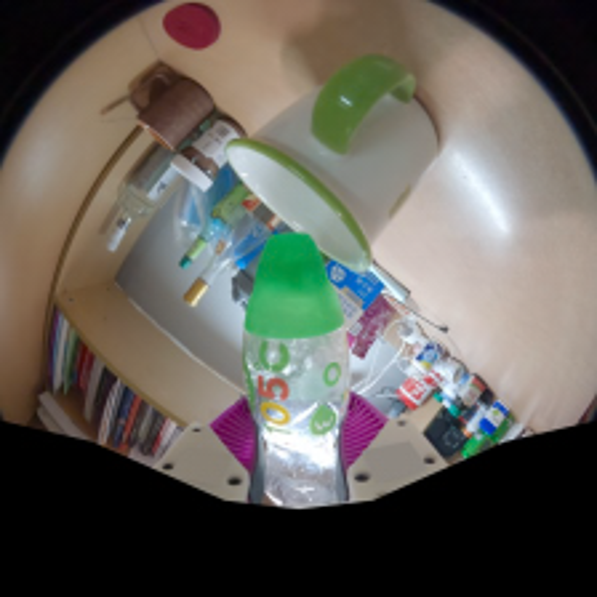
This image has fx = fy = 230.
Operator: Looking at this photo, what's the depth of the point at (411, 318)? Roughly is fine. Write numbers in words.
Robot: Fifty-one centimetres
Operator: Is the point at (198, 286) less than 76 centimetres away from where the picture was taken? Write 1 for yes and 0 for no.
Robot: 1
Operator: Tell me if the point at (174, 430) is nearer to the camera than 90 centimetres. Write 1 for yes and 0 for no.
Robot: 1
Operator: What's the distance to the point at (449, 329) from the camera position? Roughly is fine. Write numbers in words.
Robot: Thirty-seven centimetres
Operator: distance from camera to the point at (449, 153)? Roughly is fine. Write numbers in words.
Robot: Ten centimetres
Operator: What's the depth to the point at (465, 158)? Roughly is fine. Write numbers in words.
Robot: Nine centimetres
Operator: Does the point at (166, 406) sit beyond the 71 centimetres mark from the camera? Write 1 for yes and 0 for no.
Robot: 0
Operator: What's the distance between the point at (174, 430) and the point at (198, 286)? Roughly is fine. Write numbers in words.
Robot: Thirty-one centimetres
